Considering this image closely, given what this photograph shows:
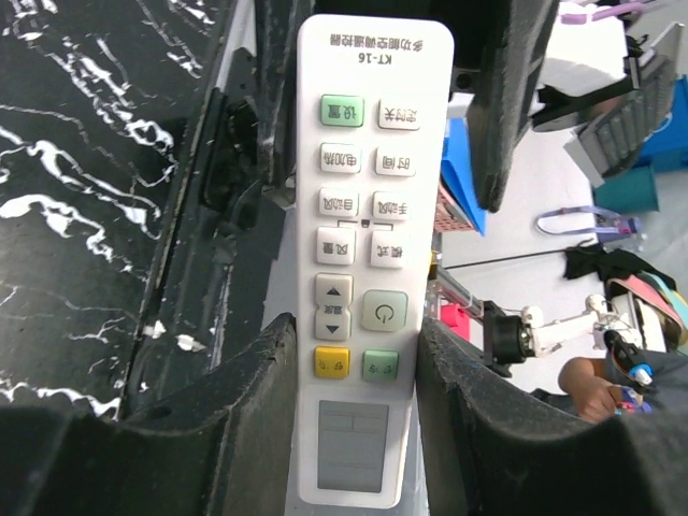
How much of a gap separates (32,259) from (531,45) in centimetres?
33.4

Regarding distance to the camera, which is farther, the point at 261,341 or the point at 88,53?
the point at 88,53

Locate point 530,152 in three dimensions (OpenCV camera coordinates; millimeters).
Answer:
(1036, -587, 2532)

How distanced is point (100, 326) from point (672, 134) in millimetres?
2616

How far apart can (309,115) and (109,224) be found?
0.32 metres

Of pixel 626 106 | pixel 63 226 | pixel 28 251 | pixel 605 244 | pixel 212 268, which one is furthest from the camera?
pixel 605 244

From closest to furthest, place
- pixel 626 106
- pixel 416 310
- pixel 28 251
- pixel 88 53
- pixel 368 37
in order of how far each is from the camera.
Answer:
1. pixel 368 37
2. pixel 416 310
3. pixel 28 251
4. pixel 88 53
5. pixel 626 106

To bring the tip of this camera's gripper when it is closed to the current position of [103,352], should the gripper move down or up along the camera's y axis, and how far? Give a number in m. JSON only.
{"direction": "down", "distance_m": 0.051}

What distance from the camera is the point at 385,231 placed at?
0.12 m

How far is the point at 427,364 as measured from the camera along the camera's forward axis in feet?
0.35

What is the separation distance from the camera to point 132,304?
376mm

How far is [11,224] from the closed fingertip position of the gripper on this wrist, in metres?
0.28

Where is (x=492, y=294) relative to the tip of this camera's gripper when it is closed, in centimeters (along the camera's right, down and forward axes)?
(75.0, 16.3, 216.7)

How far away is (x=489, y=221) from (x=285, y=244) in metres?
2.14

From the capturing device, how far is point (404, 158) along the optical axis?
10.8cm

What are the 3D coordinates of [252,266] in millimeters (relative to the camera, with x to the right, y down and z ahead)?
(-96, 9, 493)

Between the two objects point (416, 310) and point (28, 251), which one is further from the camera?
point (28, 251)

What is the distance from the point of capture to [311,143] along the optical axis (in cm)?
10.9

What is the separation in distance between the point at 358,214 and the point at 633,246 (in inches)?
102.60

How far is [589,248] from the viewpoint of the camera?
2185 millimetres

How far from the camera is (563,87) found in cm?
41.2

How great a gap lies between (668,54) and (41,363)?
2.556 ft

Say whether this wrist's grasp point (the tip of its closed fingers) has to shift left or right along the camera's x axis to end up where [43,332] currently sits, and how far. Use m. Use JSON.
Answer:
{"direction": "left", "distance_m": 0.208}

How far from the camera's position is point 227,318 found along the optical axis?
0.45 meters

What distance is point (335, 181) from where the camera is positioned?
0.11 metres

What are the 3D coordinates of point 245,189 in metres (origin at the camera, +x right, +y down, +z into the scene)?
(-0.102, -0.071, 0.493)

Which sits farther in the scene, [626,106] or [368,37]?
[626,106]
